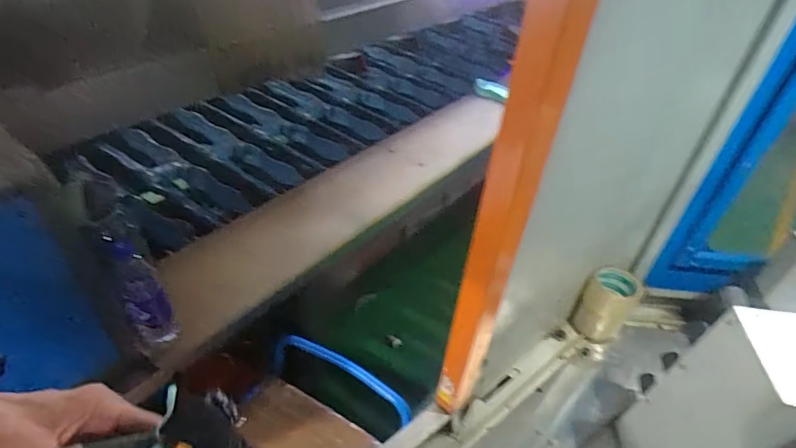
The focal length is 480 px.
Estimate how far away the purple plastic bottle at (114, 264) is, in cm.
79.4
